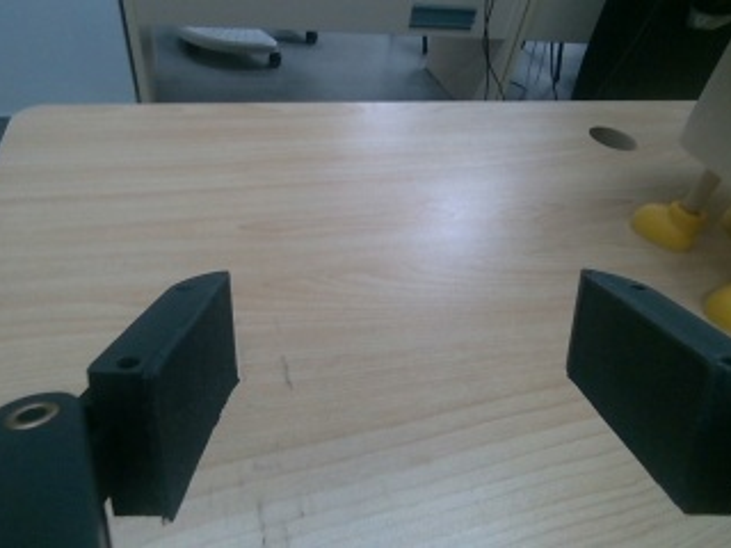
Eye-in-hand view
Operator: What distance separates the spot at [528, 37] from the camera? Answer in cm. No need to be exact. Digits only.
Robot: 161
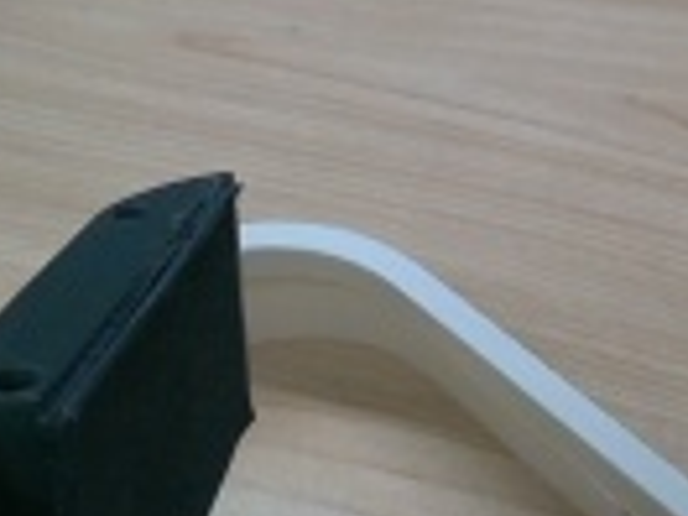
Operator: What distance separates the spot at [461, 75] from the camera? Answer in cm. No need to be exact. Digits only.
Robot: 27
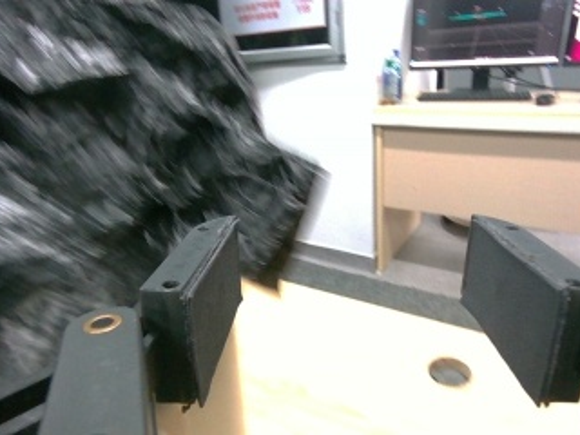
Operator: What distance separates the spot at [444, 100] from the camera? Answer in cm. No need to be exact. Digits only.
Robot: 155
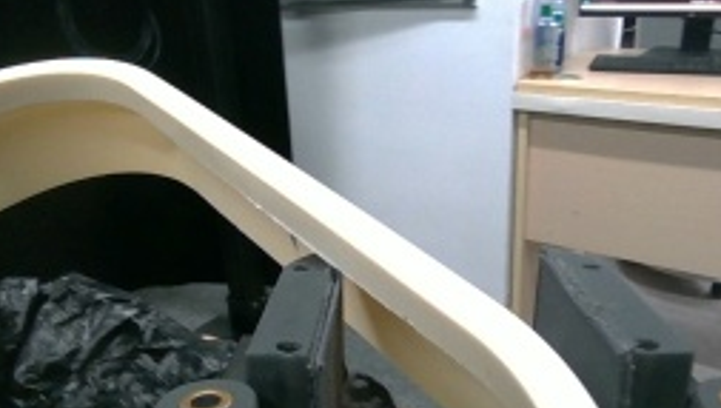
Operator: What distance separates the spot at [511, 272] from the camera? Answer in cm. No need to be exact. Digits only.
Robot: 167
